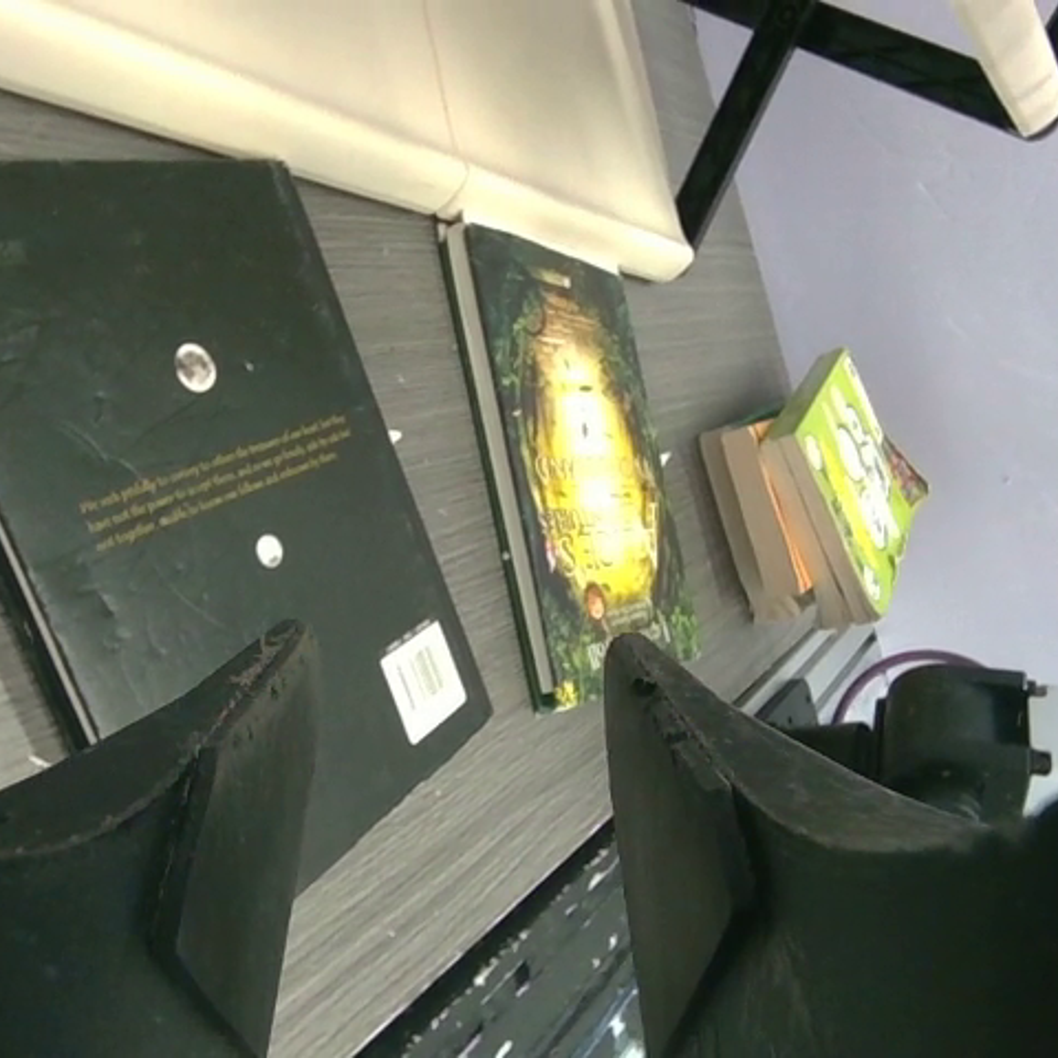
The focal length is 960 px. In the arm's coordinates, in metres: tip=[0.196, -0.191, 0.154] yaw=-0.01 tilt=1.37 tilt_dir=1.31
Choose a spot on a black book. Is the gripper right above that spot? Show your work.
Black book: at (113, 314)
Where the gripper would land: (6, 744)
Gap right in the image ≈ -0.002 m
Gap up in the image ≈ 0.115 m
Image right, in the arm's axes = (cos(yaw), sin(yaw)) = (cos(-0.01), sin(-0.01)) = (1.000, -0.010)
Image up, in the arm's axes = (-sin(yaw), cos(yaw)) = (0.010, 1.000)
Move = gap right * image right + gap up * image up = -0.002 * (1.000, -0.010) + 0.115 * (0.010, 1.000) = (-0.001, 0.115) m
New position = tip + move = (0.196, -0.191) + (-0.001, 0.115) = (0.195, -0.076) m
Length of the move = sqrt((-0.001)^2 + 0.115^2) = 0.115 m
Lined up (within 0.02 m)? 0.115 >= 0.02, so no
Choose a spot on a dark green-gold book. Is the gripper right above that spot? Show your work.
Dark green-gold book: at (541, 309)
Where the gripper would land: (6, 744)
Gap right in the image ≈ 0.206 m
Gap up in the image ≈ 0.229 m
Image right, in the arm's axes = (cos(yaw), sin(yaw)) = (cos(-0.01), sin(-0.01)) = (1.000, -0.010)
Image up, in the arm's axes = (-sin(yaw), cos(yaw)) = (0.010, 1.000)
Move = gap right * image right + gap up * image up = 0.206 * (1.000, -0.010) + 0.229 * (0.010, 1.000) = (0.208, 0.227) m
New position = tip + move = (0.196, -0.191) + (0.208, 0.227) = (0.404, 0.036) m
Length of the move = sqrt(0.208^2 + 0.227^2) = 0.308 m
Lined up (within 0.02 m)? 0.308 >= 0.02, so no
